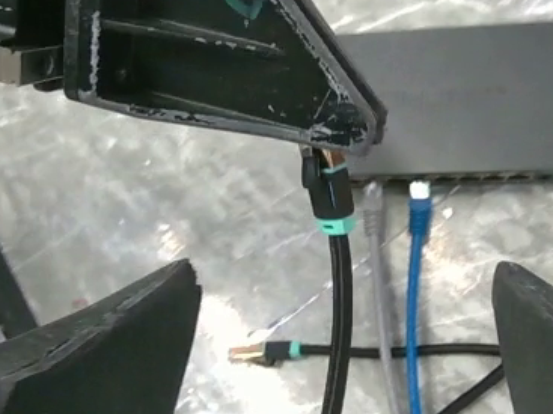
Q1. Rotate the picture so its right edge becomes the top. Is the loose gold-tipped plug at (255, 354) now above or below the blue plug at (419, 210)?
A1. below

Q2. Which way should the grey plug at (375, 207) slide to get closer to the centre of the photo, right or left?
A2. left

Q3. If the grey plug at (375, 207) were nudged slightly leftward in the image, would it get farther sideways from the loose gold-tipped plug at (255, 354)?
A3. no

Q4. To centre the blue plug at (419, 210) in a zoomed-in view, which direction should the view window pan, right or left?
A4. right

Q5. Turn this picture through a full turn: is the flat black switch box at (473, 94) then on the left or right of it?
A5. right

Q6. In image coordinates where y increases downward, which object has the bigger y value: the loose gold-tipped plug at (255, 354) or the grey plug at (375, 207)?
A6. the loose gold-tipped plug

